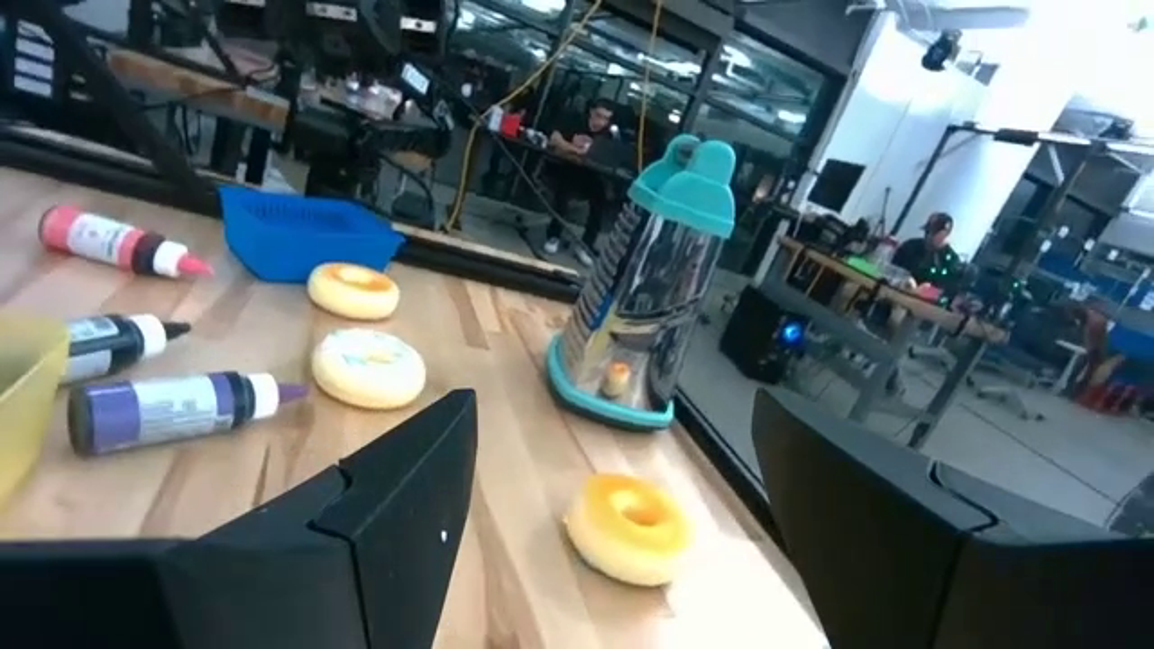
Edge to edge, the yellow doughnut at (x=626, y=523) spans 7 cm.
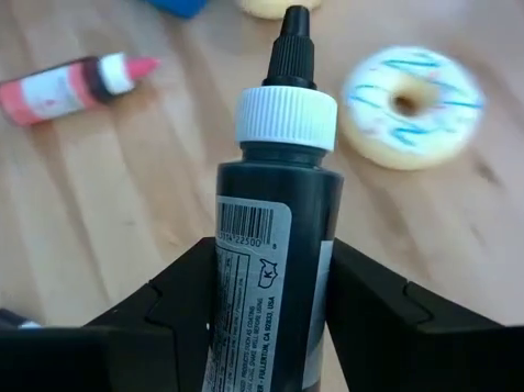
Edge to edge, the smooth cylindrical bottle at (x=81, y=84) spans 3 cm.
